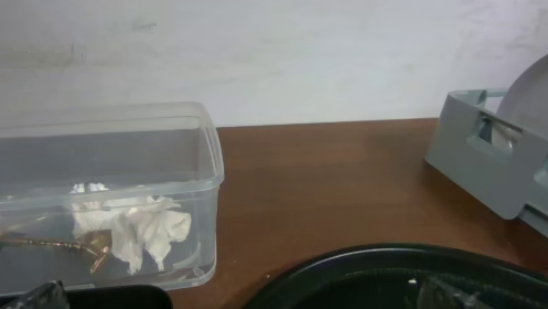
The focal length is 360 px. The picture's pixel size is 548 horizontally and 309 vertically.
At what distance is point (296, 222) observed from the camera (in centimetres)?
40.8

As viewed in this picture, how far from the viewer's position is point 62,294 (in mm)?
89

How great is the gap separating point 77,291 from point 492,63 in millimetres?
768

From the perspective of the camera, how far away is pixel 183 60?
1.891 feet

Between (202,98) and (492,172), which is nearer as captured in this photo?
(492,172)

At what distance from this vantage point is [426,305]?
93 millimetres

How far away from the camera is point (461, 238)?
1.314 ft

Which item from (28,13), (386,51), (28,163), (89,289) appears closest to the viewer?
(89,289)

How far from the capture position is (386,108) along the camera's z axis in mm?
700

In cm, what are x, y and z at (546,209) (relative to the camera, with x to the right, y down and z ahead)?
(27.9, 5.7, 38.7)

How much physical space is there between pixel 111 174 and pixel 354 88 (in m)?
0.441

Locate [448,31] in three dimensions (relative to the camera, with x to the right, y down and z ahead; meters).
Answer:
(0.303, -0.214, 0.661)

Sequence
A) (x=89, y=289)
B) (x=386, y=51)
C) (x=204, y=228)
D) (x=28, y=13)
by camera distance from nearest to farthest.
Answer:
(x=89, y=289) < (x=204, y=228) < (x=28, y=13) < (x=386, y=51)

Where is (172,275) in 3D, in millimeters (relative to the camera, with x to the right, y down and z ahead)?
(-92, 109, 312)

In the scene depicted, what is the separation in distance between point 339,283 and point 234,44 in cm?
41.2

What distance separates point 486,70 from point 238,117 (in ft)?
1.566

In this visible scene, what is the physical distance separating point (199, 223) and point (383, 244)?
0.180 meters

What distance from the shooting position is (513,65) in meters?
0.721

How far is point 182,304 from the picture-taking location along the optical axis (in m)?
0.293

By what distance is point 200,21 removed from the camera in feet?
1.830

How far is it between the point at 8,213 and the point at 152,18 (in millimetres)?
391

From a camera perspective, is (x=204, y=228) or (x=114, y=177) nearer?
(x=204, y=228)

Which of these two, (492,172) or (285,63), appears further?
(285,63)
